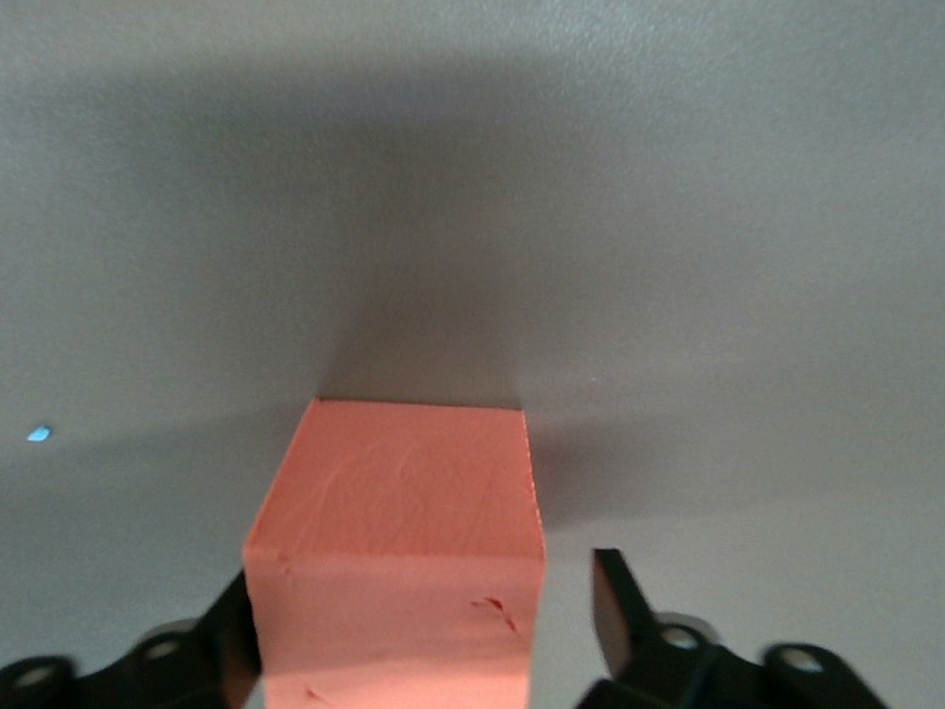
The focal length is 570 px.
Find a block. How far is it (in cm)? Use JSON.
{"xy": [394, 547], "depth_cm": 12.1}
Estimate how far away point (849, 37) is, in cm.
13.3
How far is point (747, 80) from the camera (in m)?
0.137
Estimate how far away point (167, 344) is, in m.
0.164
